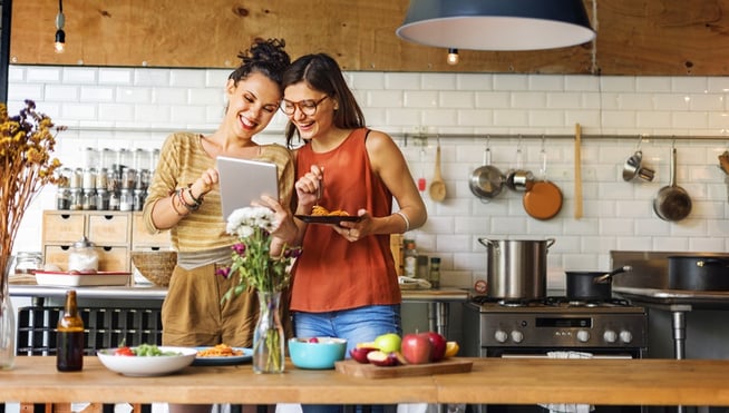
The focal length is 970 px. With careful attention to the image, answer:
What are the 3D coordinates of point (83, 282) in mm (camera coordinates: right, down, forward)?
(-1419, 382, 4898)

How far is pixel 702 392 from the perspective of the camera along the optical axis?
2463mm

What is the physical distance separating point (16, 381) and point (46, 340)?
2.82m

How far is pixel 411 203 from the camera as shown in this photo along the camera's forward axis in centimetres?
319

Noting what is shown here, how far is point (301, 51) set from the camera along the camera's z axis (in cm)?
600

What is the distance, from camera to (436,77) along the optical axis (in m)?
6.01

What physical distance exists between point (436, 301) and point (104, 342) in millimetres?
1783

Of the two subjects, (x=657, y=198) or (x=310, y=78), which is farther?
(x=657, y=198)

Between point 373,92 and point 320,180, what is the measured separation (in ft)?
9.96

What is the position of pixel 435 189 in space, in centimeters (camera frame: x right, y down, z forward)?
(43, -10, 594)

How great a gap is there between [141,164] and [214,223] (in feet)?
9.30

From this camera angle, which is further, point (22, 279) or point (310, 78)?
point (22, 279)

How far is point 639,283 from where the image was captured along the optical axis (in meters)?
5.97

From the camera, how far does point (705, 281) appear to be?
17.0ft

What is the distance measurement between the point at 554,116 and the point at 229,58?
6.71 feet

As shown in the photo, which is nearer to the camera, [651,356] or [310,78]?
[310,78]

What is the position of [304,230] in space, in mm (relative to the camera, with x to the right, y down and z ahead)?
(-194, 80, 3154)

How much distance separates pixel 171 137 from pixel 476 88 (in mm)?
3071

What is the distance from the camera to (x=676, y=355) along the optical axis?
4.92 m

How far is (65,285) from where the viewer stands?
4883mm

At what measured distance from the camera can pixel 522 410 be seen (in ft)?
16.9
